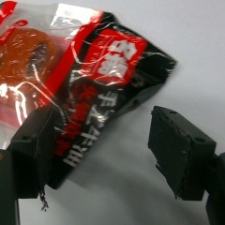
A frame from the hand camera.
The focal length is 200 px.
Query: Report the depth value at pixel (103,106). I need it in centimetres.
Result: Roughly 11.3 centimetres from the viewpoint.
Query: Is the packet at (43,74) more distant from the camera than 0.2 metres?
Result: No.
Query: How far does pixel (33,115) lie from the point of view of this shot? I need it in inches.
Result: It's about 3.3 inches away.
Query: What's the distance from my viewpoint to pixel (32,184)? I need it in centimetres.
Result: I'd say 6.8 centimetres.
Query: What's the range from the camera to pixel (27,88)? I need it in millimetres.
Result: I'd say 120 millimetres.
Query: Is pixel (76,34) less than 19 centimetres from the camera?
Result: Yes.
